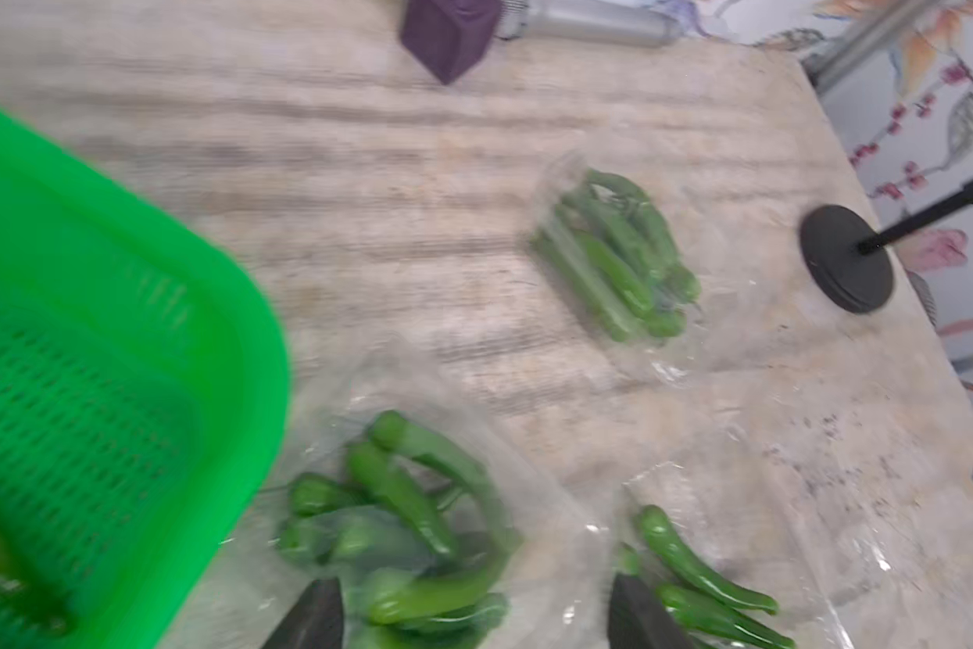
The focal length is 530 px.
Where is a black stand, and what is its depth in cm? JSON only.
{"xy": [843, 252], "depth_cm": 52.0}
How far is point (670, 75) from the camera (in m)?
0.549
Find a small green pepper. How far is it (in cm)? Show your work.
Position in the image: (656, 526)
Endpoints: (637, 517), (751, 608)
Size in the image = √((751 − 637)² + (608 − 517)²) = 146 px
Actual size ≈ 8.6 cm
Distance = focal length × actual size ÷ size in the image = 530 × 8.6 ÷ 146 = 31.2 cm
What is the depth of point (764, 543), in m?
0.382
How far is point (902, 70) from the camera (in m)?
0.629
